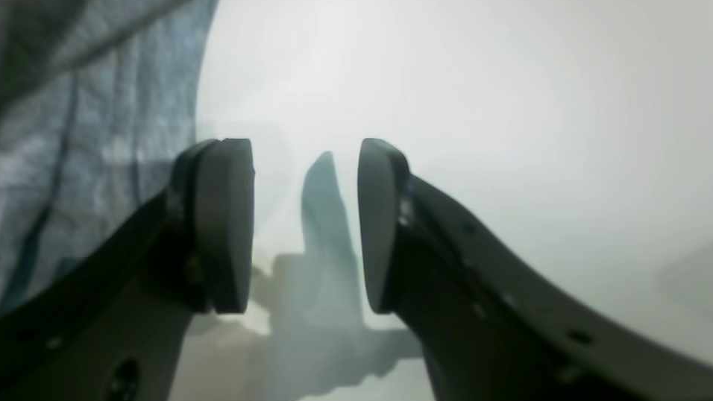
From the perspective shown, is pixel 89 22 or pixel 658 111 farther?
pixel 658 111

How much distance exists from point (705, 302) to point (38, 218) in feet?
0.926

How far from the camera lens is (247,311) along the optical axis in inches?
5.96

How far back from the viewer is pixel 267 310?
153mm

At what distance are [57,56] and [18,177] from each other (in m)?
0.038

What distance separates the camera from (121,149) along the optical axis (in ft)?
0.410

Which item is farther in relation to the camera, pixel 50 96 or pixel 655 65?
pixel 655 65

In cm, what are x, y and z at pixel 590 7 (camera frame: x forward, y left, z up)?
(15.4, -8.5, 7.1)

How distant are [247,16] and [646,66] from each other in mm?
152

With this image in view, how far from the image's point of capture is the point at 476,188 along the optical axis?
161 millimetres

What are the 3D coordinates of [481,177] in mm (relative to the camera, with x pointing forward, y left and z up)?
(161, -47, 9)

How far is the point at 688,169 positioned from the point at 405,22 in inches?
5.52

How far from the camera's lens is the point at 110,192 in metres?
0.126

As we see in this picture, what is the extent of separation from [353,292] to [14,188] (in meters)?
0.117

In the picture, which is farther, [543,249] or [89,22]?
[543,249]

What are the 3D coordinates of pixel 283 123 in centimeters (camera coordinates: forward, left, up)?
(13.7, 2.5, 2.6)

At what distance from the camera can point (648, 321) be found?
201 mm

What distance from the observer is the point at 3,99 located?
10.8 cm

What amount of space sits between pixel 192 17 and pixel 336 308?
0.376 ft

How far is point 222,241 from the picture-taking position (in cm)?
8.3

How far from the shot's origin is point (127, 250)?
72 mm
